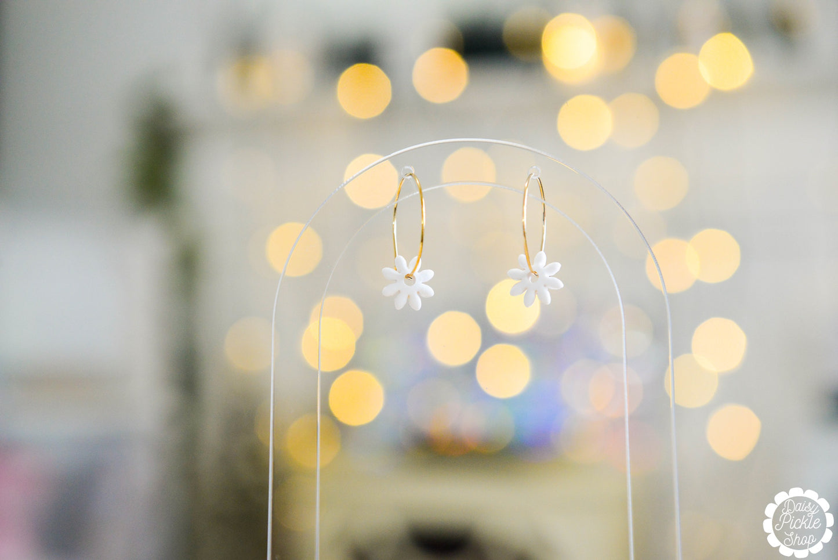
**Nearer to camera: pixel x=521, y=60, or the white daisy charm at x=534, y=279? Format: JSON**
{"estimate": "white daisy charm at x=534, y=279"}

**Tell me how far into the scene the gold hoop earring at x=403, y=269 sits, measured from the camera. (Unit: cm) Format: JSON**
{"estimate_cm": 16.2}

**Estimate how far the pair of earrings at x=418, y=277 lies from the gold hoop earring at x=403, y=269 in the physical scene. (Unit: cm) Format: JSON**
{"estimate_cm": 0.4}

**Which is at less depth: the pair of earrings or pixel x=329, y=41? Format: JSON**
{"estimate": "pair of earrings"}

